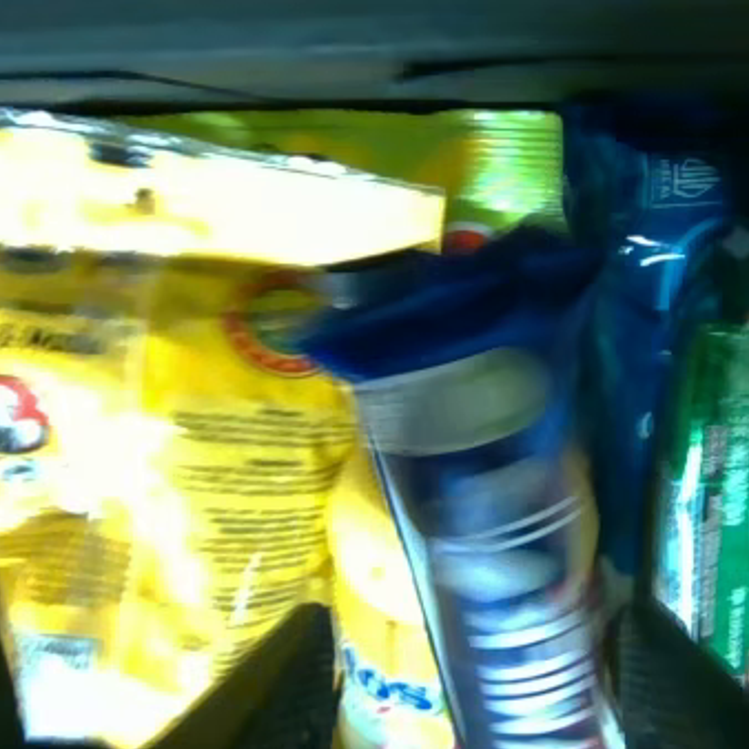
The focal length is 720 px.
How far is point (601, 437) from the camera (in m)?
0.146
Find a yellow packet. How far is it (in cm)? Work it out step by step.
Pixel: (91, 242)
Opposite edges: (29, 734), (138, 134)
Size in pixels = √((138 − 29)² + (734 − 134)²) = 610 px
True size ≈ 13.5 cm
Depth = focal length × true size / size in pixels = 720 × 13.5 / 610 = 15.9 cm
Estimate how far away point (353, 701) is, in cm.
16.1
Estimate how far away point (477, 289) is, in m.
0.102
